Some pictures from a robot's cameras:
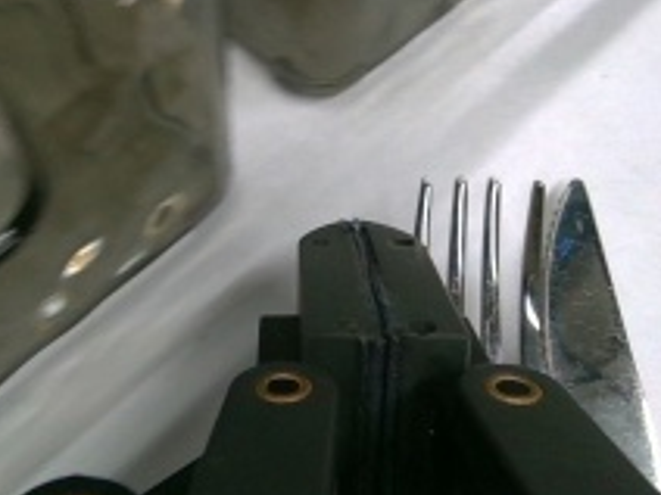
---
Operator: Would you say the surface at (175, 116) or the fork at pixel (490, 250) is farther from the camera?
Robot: The fork at pixel (490, 250).
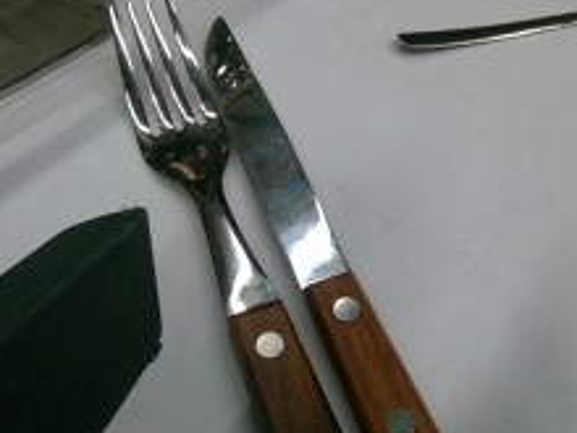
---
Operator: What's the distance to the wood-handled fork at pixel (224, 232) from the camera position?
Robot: 0.146 m.
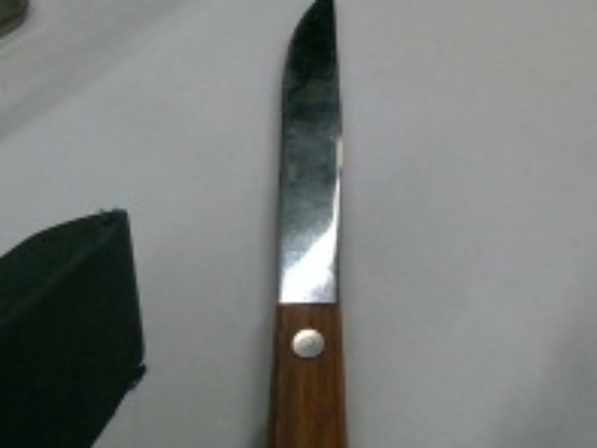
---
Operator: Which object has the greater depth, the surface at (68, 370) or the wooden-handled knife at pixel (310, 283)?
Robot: The wooden-handled knife at pixel (310, 283).
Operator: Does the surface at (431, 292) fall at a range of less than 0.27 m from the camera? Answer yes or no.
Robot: Yes.
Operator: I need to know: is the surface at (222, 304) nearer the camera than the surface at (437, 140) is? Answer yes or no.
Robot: Yes.
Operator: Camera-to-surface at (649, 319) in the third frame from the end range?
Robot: 0.122 m.
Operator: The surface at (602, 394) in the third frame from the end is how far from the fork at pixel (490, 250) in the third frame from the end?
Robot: 0.037 m.
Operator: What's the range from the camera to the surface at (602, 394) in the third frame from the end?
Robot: 0.094 m.
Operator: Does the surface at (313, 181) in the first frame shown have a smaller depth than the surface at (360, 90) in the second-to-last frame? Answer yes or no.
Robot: Yes.
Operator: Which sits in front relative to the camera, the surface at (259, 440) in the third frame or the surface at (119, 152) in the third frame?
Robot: The surface at (259, 440) in the third frame.
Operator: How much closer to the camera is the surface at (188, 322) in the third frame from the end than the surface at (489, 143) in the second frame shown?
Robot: 0.058 m.
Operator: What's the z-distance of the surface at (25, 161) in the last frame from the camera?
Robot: 0.168 m.
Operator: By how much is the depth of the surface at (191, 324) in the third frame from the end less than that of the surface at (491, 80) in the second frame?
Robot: 0.075 m.
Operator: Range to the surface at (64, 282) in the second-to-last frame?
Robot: 0.071 m.
